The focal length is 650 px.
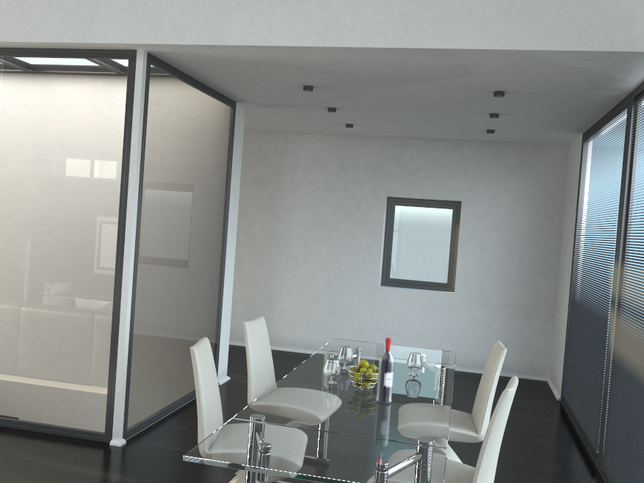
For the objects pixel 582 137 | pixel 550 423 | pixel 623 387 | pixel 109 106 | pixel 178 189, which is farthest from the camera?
pixel 582 137

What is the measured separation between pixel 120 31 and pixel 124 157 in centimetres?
82

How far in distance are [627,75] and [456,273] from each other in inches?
150

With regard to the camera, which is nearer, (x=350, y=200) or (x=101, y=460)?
(x=101, y=460)

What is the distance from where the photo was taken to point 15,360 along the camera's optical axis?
4.67m

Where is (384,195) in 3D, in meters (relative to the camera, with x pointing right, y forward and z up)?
(0.75, 7.83, 0.55)

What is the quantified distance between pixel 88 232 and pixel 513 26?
3.07m

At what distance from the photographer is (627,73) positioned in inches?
161

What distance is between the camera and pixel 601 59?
3.82 metres

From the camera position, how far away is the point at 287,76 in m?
4.90

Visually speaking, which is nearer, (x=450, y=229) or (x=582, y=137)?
(x=582, y=137)

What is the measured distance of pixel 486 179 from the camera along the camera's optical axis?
24.8 ft

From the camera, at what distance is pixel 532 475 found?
4448 mm

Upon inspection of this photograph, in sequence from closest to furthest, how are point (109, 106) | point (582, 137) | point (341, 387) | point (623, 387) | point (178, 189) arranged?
point (341, 387), point (623, 387), point (109, 106), point (178, 189), point (582, 137)

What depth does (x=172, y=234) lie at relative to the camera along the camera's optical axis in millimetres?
5063

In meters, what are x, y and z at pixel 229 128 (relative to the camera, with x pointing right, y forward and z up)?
(-0.86, 6.06, 1.05)

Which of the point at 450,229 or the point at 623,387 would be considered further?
the point at 450,229

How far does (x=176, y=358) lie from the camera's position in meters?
5.32

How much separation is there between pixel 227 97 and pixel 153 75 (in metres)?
1.40

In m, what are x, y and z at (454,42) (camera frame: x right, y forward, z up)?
(0.78, 3.82, 1.17)

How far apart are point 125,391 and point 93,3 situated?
8.62 ft

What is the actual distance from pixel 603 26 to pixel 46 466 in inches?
166

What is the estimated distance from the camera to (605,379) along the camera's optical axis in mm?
4646
